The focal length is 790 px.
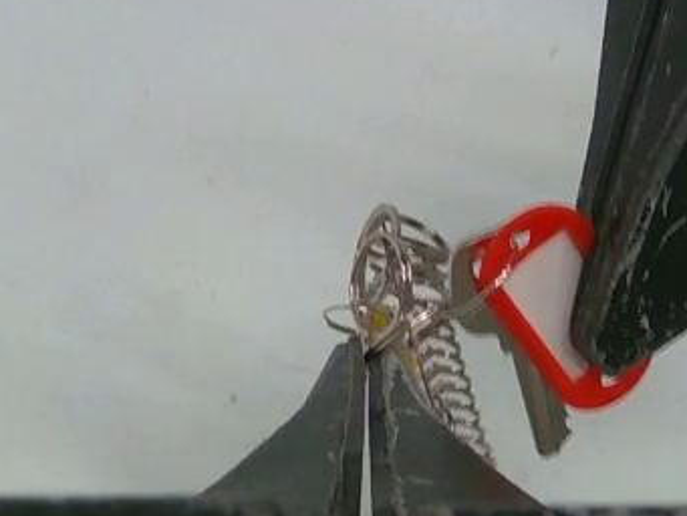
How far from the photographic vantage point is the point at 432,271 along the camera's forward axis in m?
0.15

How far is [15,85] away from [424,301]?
46.8cm

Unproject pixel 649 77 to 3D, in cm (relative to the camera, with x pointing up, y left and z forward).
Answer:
(2.9, -4.9, 12.5)

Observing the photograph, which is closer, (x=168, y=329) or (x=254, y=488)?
(x=254, y=488)

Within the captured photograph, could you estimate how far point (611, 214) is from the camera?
5.35 inches

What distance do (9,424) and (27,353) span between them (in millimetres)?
40

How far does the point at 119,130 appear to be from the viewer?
49.9cm

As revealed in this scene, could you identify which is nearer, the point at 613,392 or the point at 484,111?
the point at 613,392

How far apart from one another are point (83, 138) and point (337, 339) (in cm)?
22.1

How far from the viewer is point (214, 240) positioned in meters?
0.45

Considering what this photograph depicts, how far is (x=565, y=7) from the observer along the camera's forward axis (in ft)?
1.54

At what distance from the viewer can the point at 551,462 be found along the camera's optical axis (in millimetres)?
358

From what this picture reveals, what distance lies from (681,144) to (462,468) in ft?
0.23

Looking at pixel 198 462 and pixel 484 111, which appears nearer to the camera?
pixel 198 462

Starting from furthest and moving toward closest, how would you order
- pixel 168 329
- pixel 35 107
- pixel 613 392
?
1. pixel 35 107
2. pixel 168 329
3. pixel 613 392

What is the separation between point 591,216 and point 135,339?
0.33 m

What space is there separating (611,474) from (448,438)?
0.28m

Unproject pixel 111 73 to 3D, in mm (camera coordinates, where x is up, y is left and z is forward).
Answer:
(120, 151, 522)

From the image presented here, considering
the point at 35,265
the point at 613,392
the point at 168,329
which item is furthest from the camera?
the point at 35,265

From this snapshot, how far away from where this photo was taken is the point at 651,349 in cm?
14.7

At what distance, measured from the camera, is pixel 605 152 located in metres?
0.14

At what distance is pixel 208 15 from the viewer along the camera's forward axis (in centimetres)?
52.7

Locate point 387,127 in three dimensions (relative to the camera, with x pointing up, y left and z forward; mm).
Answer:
(75, -26, 457)
